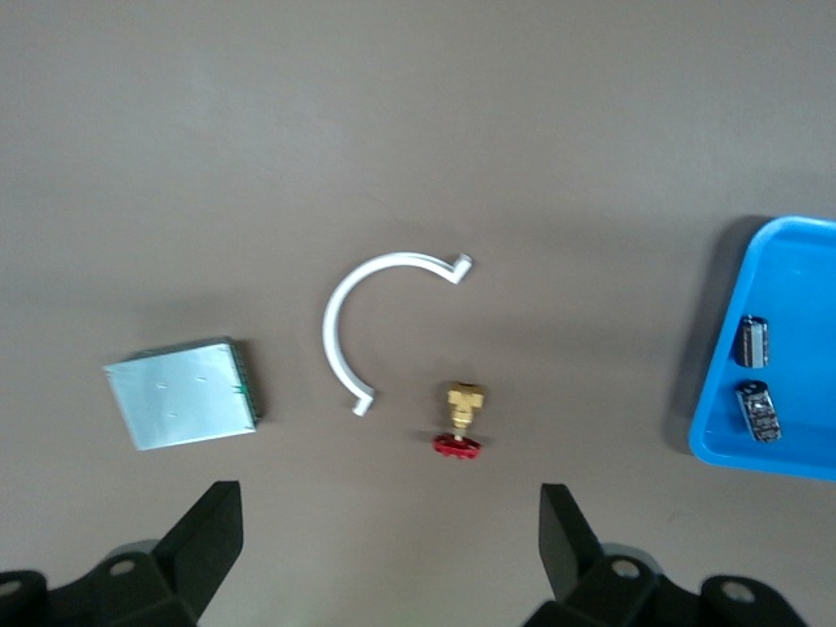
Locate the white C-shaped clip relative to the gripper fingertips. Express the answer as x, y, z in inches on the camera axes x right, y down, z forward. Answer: (1.6, -4.2, 12.8)
